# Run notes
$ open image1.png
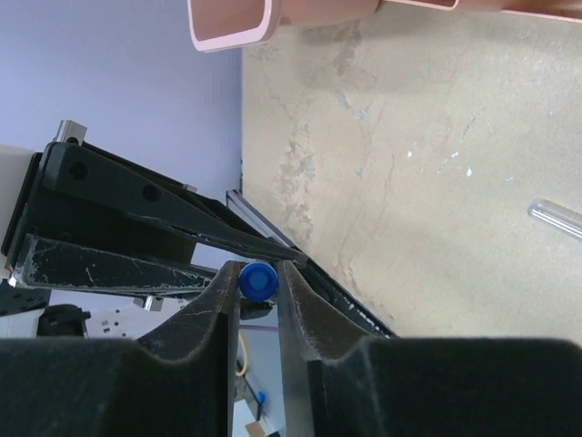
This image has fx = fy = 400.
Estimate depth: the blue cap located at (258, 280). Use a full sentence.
As far as I can tell, the blue cap located at (258, 280) is 0.128 m from the camera.
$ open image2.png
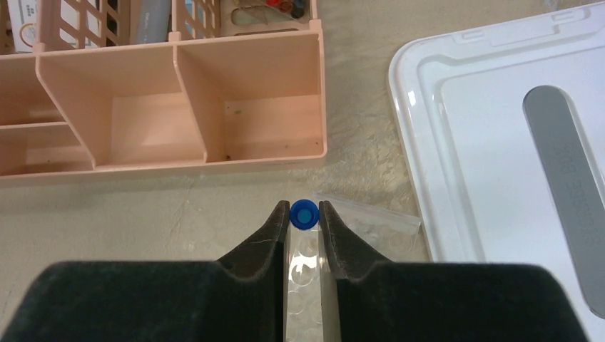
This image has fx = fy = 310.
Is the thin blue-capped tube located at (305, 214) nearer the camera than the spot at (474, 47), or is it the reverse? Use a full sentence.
Of the thin blue-capped tube located at (305, 214) and the spot at (474, 47), the shallower in depth is the thin blue-capped tube located at (305, 214).
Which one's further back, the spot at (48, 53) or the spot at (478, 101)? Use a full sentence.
Comparing how far the spot at (48, 53) and the spot at (478, 101) are from the camera, the farther is the spot at (478, 101).
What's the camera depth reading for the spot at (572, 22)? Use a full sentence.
Relative to the camera, the spot at (572, 22) sits at a depth of 0.242 m.
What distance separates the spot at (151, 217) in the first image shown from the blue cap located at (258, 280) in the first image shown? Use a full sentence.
Going straight from the spot at (151, 217) in the first image shown to the blue cap located at (258, 280) in the first image shown covers 0.079 m.
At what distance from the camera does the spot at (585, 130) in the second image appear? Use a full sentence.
From where the picture was taken, the spot at (585, 130) in the second image is about 0.227 m away.
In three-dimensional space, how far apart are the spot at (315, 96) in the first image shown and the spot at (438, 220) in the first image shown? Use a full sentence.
The vector from the spot at (315, 96) in the first image shown to the spot at (438, 220) in the first image shown has a length of 0.246 m.
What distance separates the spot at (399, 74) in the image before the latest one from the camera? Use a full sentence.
Seen from the camera, the spot at (399, 74) in the image before the latest one lies at a depth of 0.417 m.
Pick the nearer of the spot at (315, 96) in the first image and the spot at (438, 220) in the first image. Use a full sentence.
Of the spot at (315, 96) in the first image and the spot at (438, 220) in the first image, the lower depth value goes to the spot at (438, 220) in the first image.
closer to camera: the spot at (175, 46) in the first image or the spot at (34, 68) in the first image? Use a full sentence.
Of the two, the spot at (175, 46) in the first image and the spot at (34, 68) in the first image, the one nearest the camera is the spot at (34, 68) in the first image.
